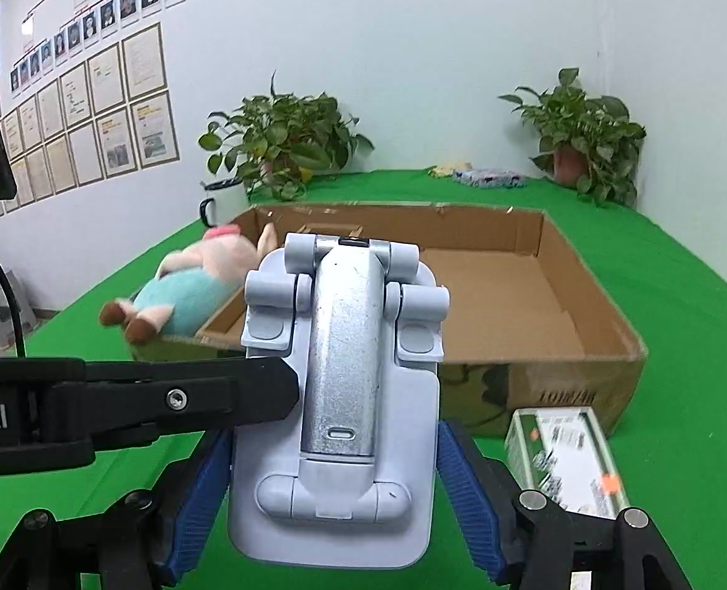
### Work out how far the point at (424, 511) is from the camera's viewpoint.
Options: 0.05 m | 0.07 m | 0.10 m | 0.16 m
0.10 m

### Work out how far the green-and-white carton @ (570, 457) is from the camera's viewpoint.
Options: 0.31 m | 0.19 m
0.19 m

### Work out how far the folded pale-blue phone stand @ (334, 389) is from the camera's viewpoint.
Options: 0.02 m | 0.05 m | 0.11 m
0.11 m

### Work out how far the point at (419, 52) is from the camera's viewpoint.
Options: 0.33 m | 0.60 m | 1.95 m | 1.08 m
1.08 m

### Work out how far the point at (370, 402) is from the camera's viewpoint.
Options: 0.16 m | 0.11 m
0.11 m

